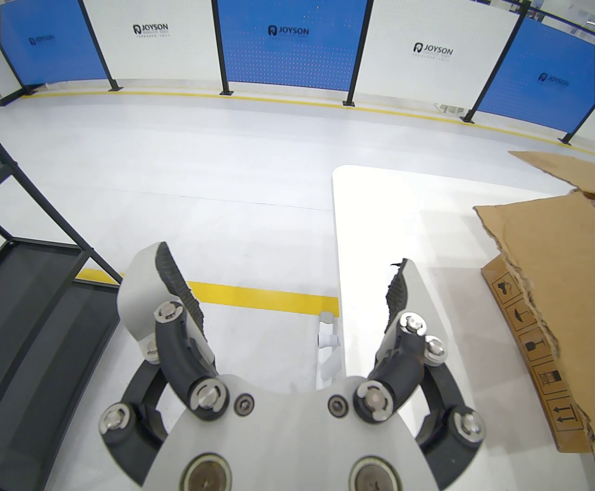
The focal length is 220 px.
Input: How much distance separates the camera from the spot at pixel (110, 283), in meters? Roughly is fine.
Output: The camera is 0.95 meters from the spot at pixel (110, 283).
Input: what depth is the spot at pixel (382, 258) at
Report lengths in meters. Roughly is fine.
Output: The depth is 0.33 meters.
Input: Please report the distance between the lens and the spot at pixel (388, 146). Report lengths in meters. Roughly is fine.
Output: Around 1.91 meters.
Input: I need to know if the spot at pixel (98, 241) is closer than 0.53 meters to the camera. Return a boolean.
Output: false
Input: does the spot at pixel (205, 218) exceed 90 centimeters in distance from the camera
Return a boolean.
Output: true
